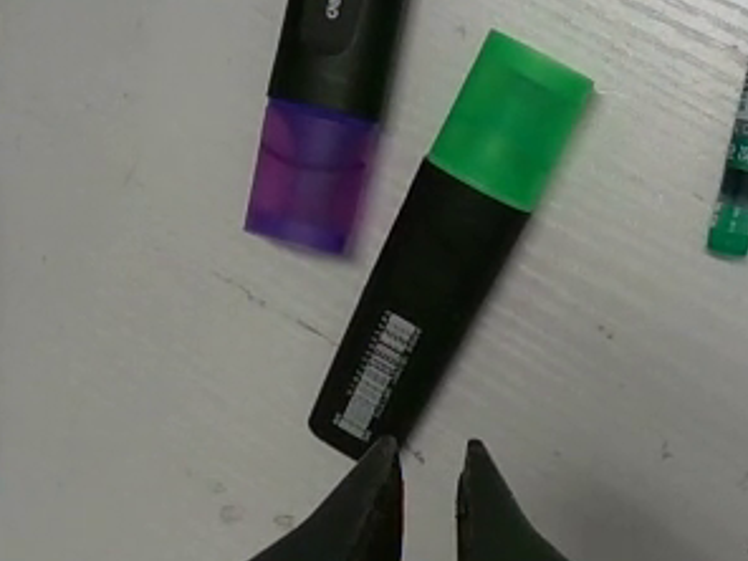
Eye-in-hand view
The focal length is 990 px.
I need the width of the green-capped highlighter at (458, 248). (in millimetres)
27 mm

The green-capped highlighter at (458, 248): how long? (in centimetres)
10.3 cm

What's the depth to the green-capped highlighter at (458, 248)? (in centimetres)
22.4 cm

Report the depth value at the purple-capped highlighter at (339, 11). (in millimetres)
220 mm

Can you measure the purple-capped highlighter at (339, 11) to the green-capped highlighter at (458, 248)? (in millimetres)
59 mm

